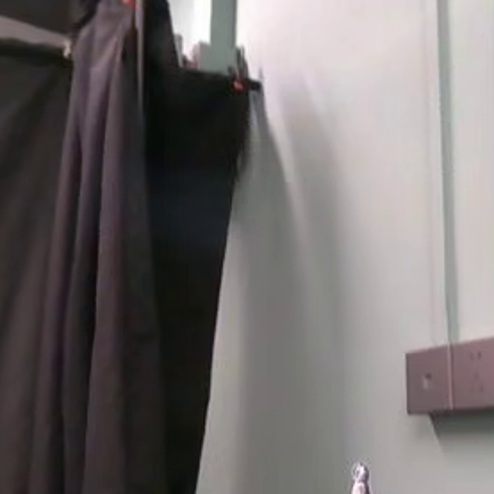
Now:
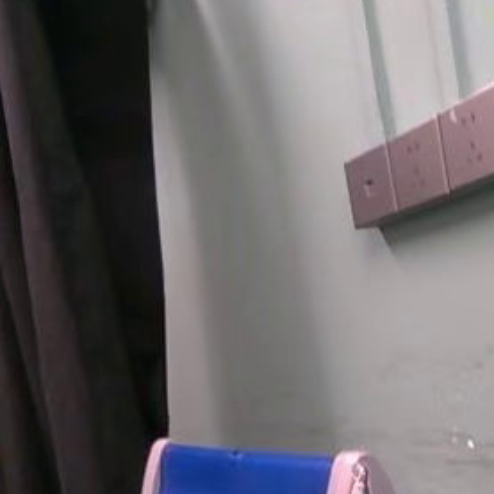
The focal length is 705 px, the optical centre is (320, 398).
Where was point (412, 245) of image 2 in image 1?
[460, 439]
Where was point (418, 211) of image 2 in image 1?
[471, 412]
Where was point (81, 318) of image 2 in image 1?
[131, 452]
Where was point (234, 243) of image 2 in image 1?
[282, 393]
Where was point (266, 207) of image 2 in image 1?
[320, 369]
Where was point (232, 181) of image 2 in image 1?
[290, 336]
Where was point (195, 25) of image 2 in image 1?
[279, 193]
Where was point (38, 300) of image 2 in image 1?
[95, 429]
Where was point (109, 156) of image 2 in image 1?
[179, 294]
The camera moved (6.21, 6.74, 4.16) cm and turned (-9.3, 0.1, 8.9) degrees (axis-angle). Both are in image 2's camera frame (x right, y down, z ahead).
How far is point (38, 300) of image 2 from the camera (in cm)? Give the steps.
In image 1: (95, 429)
Lens distortion: small
Without the rotation = (95, 429) rotated by (9.3, -0.1, -8.9) degrees = (92, 349)
Parallax in x = 92 − 38 = 54 px
Pixels from centre = 92 − 320 = -228 px
Depth = (focal length × move right − pixels from centre × move ahead) / parallax = (705 × 6.21 − (-228) × 4.16) / 54 = (4378.05 − (-948.48)) / 54 = 5326.53 / 54 = 98.6 cm
